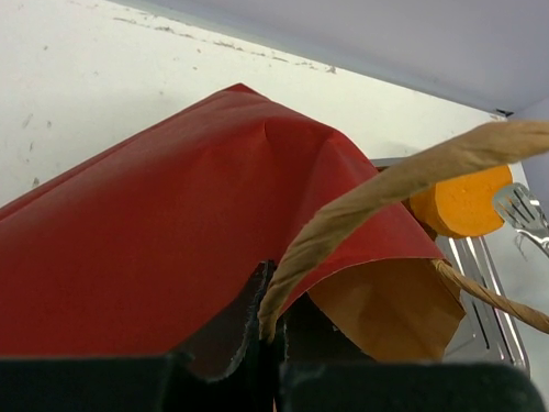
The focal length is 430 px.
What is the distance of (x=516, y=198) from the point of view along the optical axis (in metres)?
0.510

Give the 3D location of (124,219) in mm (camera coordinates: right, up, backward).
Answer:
(-57, -5, -168)

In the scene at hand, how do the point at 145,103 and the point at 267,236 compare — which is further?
the point at 145,103

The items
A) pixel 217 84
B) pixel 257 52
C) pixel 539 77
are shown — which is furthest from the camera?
pixel 539 77

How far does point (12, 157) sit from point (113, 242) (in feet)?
0.804

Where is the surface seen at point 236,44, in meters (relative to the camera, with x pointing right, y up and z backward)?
(-0.045, 0.194, -0.514)

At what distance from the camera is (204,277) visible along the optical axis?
0.157 metres

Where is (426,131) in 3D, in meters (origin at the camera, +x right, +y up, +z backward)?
(0.240, 0.118, -0.655)

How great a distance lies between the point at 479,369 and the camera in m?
0.033

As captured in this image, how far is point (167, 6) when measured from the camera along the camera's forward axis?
48.3 cm

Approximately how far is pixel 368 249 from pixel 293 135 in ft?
0.217

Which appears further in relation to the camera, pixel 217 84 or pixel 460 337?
pixel 460 337

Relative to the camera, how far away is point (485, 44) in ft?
2.021

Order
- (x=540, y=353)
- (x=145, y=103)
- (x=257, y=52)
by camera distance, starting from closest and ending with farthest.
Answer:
(x=145, y=103) < (x=257, y=52) < (x=540, y=353)

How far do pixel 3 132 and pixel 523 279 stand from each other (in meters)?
0.716

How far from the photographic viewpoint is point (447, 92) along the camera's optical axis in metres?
0.745

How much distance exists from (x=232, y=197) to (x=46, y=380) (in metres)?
0.126

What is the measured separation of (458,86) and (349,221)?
737 millimetres

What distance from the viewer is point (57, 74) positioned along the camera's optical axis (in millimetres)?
396

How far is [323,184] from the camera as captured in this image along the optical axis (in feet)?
0.459

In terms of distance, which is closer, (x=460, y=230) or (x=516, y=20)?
(x=460, y=230)

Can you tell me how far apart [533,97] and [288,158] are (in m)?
0.829

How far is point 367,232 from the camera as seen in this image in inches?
4.42
